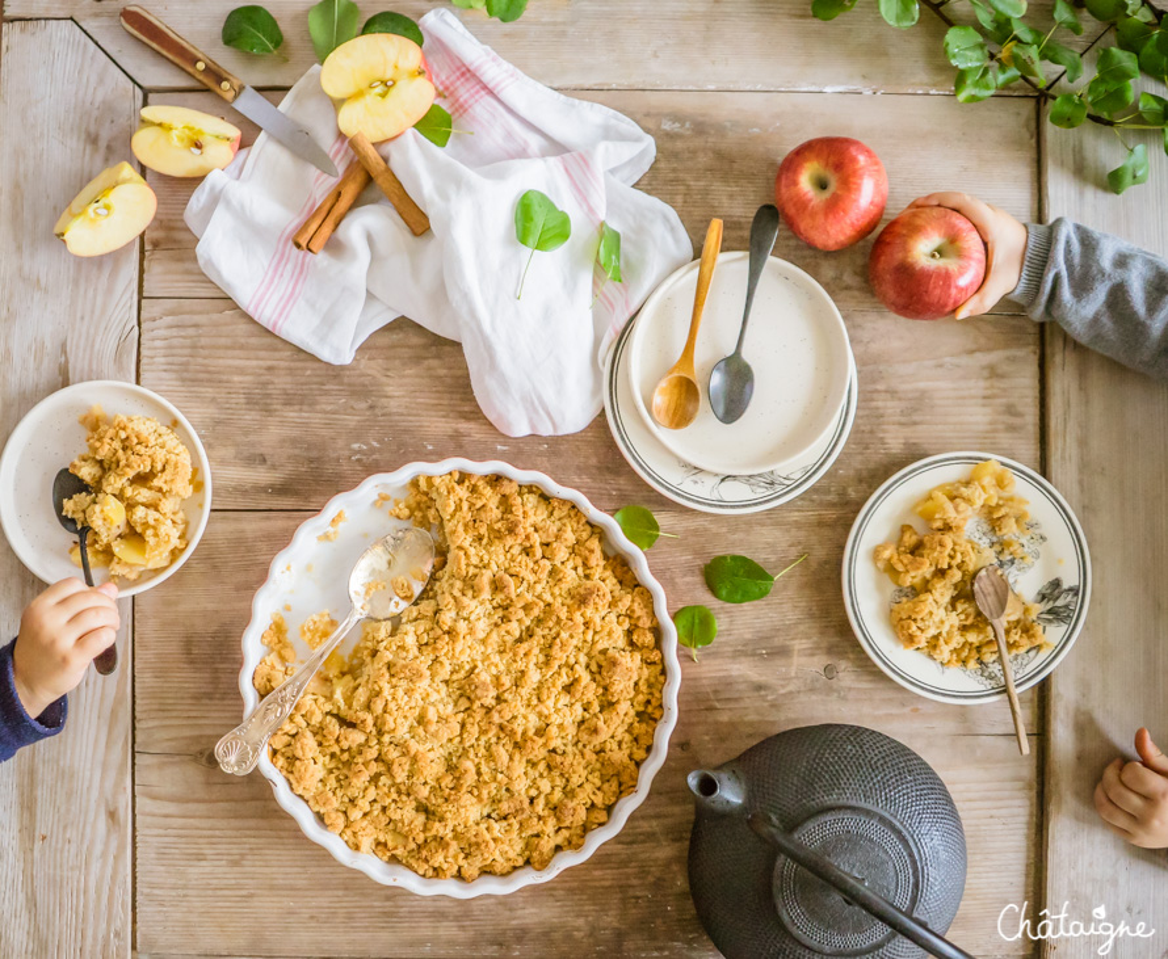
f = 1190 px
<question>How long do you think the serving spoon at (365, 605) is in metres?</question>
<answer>0.203 meters</answer>
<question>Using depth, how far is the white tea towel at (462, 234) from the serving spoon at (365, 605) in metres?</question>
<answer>0.253 meters</answer>
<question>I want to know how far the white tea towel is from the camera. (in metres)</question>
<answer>0.788 meters</answer>
